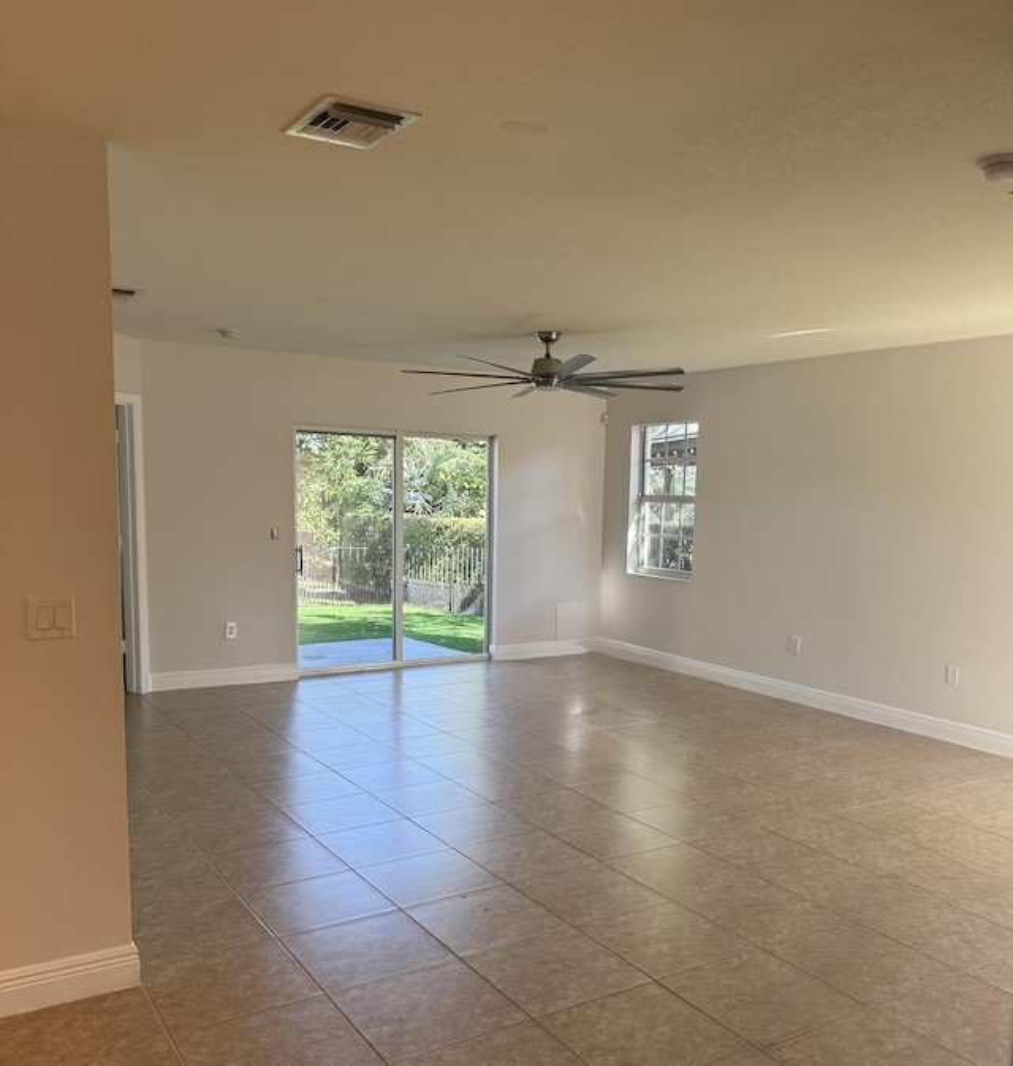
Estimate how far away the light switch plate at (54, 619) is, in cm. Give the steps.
Edges: (25, 619), (76, 619)
Physical size ≈ 13.8 cm
Apparent size = 76 - 25 = 51 px
Focal length ≈ 890 px
Distance from the camera = focal length * physical size / apparent size = 890 * 13.8 / 51 = 240.8 cm
